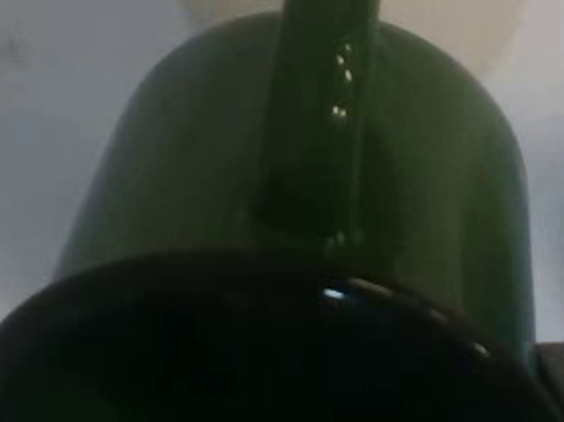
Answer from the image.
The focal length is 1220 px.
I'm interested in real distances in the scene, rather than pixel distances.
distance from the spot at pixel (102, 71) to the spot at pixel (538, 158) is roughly 10.3cm
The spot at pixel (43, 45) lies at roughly 28.8cm from the camera.
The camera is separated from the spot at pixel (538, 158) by 27.9cm.
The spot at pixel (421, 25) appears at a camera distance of 27.1cm.
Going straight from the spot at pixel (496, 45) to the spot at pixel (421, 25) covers 1.7cm.
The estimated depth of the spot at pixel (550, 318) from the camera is 29.4cm.
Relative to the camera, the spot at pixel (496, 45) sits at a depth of 27.0cm.
